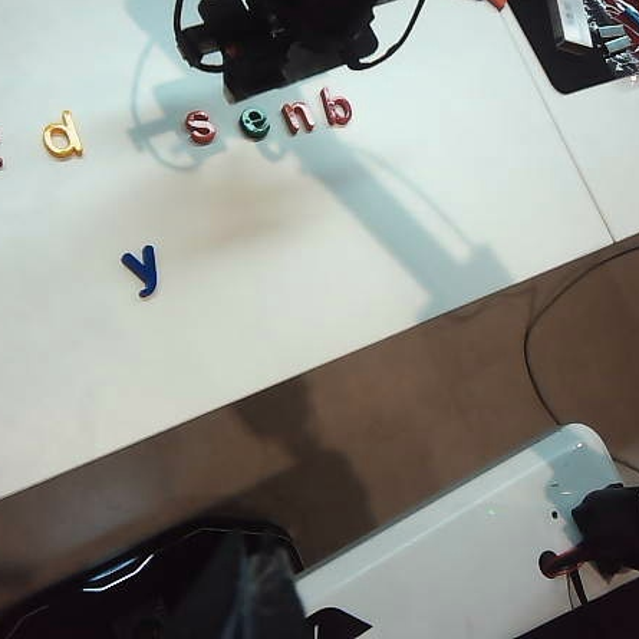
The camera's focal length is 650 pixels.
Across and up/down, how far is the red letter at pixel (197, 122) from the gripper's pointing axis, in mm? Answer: It's 83 millimeters to the left and 45 millimeters down.
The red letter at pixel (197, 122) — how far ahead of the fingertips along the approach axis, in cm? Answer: Looks like 42.8 centimeters.
